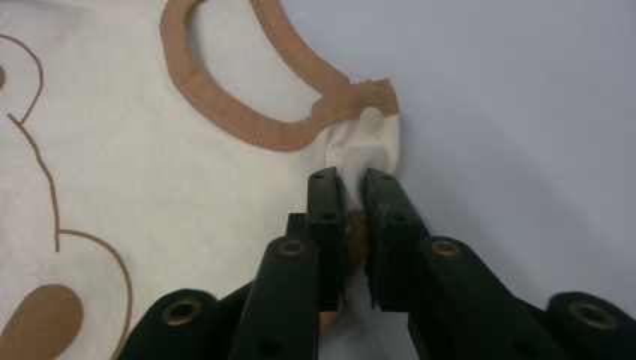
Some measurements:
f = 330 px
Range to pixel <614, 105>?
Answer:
12.7 centimetres
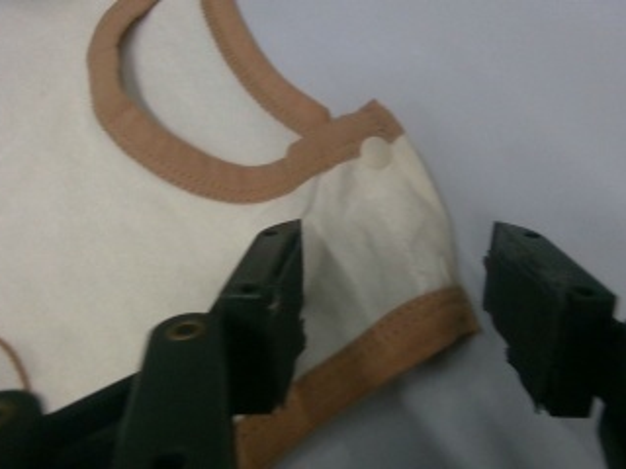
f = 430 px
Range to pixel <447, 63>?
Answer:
13.6 centimetres
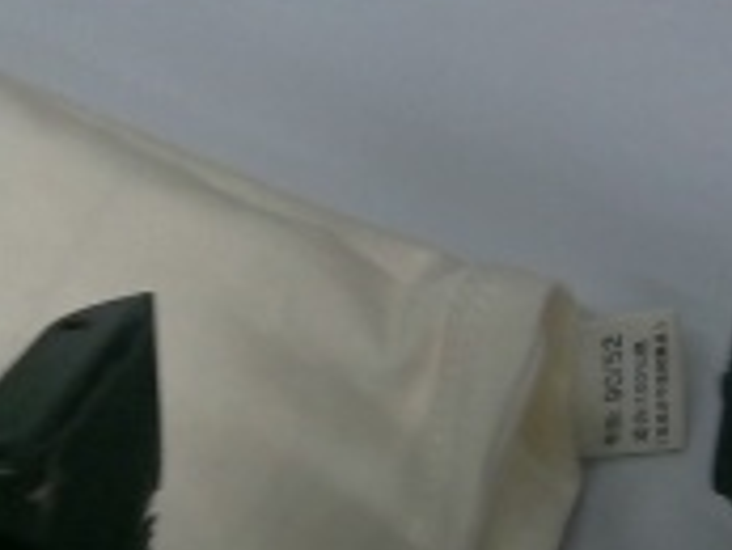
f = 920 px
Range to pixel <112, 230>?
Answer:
14.8 centimetres
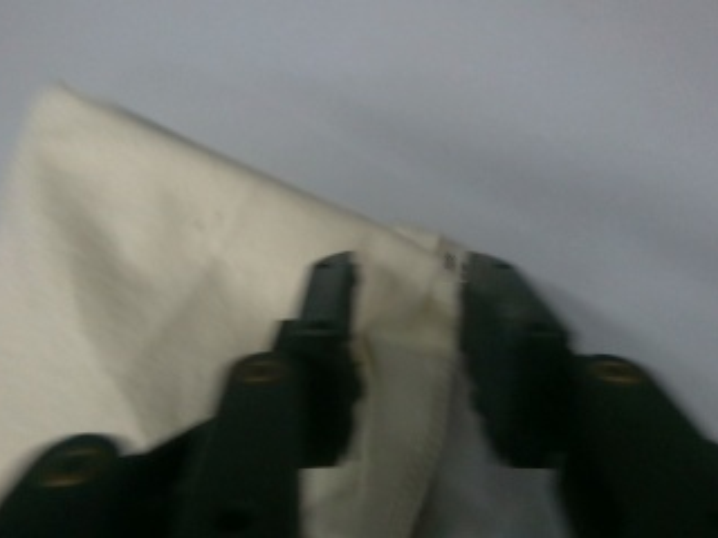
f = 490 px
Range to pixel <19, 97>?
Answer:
16.4 centimetres
